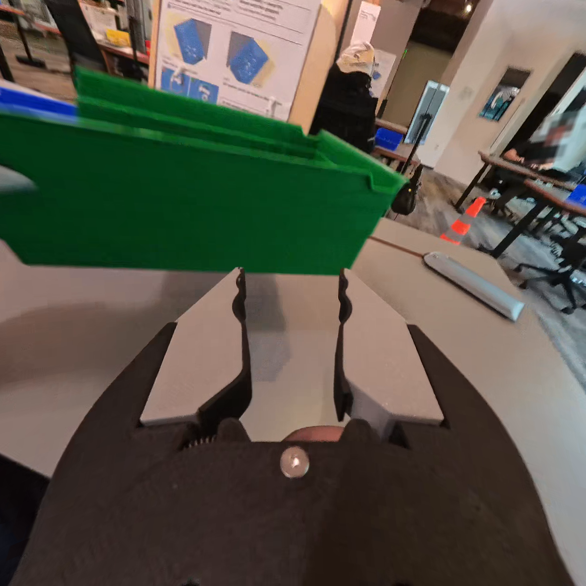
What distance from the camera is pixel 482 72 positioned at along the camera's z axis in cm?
477.6

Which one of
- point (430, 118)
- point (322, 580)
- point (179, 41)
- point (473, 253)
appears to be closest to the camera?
point (322, 580)

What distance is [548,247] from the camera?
3.55 m

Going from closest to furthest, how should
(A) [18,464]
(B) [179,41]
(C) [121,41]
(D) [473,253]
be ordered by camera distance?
1. (A) [18,464]
2. (B) [179,41]
3. (D) [473,253]
4. (C) [121,41]

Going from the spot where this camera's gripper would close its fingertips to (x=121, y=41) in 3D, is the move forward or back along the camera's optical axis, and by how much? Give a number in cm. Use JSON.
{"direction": "forward", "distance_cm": 218.0}

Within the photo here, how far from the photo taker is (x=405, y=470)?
0.05 metres

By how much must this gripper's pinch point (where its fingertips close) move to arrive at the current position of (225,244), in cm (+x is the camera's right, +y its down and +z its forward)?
(-5.3, -2.3, 4.2)

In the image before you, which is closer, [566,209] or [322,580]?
[322,580]

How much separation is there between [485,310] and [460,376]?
52.5cm

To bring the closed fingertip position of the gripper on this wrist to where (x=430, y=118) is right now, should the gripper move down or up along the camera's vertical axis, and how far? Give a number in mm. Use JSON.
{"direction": "up", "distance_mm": 1058}

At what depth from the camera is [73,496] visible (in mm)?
48

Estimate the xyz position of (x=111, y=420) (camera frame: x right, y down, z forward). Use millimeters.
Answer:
(-45, 31, 60)

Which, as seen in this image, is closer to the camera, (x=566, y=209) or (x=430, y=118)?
(x=430, y=118)

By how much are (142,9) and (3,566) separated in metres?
2.62

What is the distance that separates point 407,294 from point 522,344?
0.675ft

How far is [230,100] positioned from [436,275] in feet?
1.77

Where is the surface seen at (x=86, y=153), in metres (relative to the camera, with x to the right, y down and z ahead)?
(-0.111, -0.075, 0.132)

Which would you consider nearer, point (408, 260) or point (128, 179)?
point (128, 179)

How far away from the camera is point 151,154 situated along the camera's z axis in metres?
0.14

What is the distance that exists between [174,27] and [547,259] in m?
4.41

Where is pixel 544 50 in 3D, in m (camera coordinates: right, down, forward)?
(4.406, -4.251, 4.316)

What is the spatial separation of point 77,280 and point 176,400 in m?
0.35

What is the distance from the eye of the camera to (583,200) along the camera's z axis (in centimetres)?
205.1

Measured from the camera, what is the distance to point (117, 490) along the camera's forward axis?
0.160ft

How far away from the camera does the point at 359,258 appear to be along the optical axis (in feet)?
1.70

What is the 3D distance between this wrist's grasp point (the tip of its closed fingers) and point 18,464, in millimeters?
247

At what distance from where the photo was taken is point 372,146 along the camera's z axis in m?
1.89
